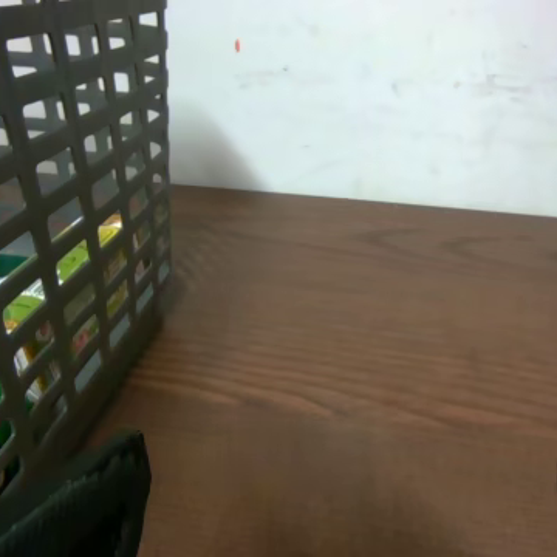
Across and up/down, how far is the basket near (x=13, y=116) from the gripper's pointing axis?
12.1 cm left, then 4.6 cm up.
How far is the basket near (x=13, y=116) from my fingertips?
17.4 cm.
